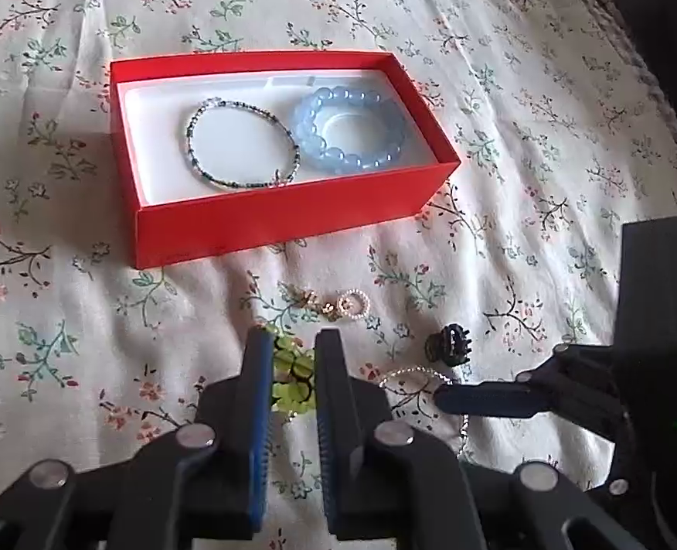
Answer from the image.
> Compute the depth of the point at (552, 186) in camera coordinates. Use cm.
about 36.9 cm
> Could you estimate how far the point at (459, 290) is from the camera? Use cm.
about 29.1 cm
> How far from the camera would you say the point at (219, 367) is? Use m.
about 0.221 m
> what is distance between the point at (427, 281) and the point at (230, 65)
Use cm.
about 17.1 cm
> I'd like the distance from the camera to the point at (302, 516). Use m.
about 0.201 m
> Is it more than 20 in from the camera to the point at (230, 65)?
no
